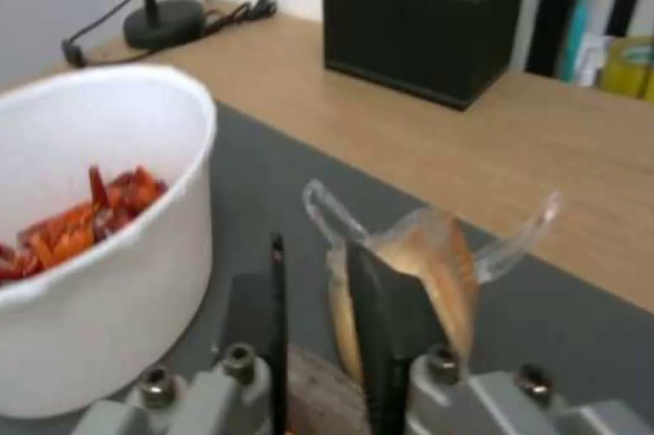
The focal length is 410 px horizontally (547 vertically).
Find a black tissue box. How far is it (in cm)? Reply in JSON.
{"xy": [434, 36], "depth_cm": 45.3}
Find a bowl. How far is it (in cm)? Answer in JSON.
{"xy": [41, 346], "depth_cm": 21.2}
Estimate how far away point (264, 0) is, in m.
0.773
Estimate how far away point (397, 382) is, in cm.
9.0
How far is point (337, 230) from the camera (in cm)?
34.1
